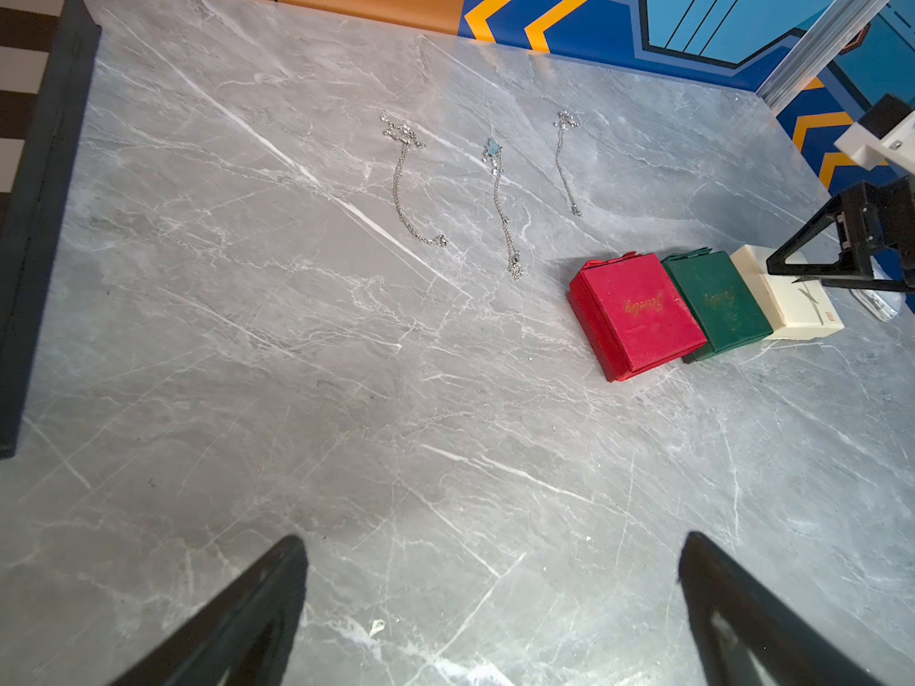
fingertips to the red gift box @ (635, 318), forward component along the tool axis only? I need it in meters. Something like 0.213 meters.
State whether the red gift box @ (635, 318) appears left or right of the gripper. Right, that's it.
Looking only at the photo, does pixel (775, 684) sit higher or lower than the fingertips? In the photo, pixel (775, 684) appears lower than the fingertips.
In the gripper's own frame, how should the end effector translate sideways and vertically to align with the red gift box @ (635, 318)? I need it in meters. It's 0.110 meters to the right and 0.037 meters down.
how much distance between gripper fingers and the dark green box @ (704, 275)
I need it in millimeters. Looks like 333 millimeters.
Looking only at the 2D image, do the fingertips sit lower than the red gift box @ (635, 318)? Yes.
